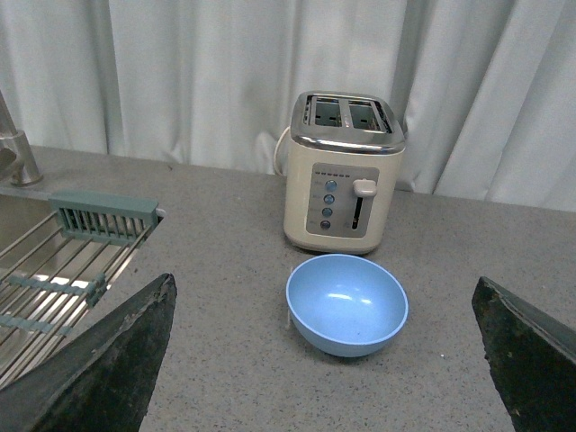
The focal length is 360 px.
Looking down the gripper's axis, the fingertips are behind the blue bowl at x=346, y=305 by 0.262 m.
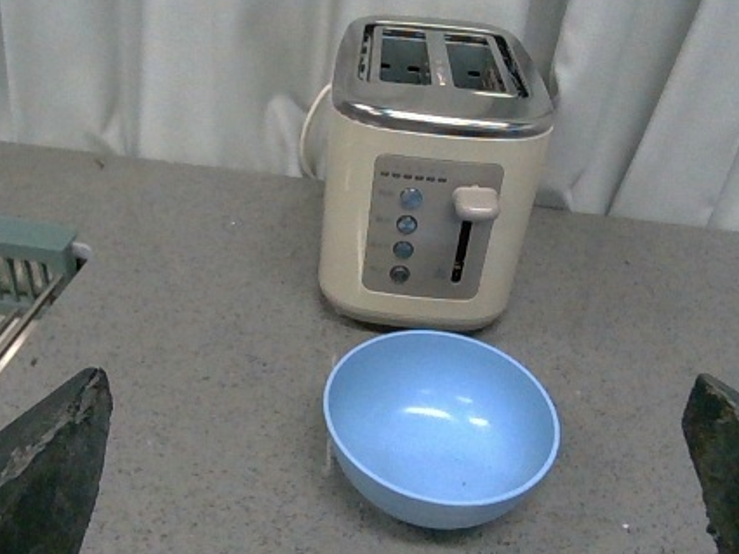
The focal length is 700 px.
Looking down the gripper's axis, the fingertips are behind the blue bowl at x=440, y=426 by 0.264 m.
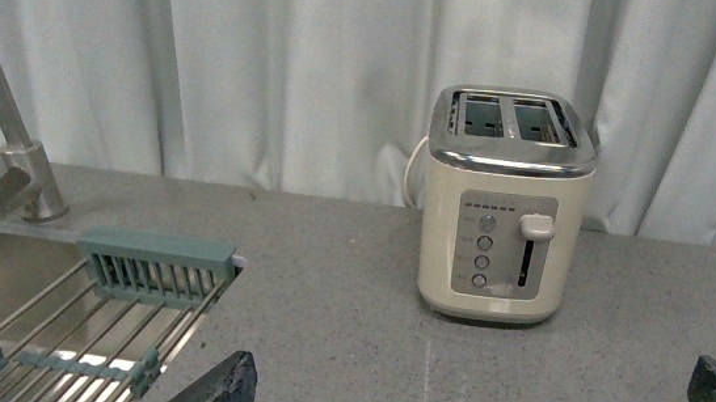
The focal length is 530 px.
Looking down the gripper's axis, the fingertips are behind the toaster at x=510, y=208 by 0.340 m.
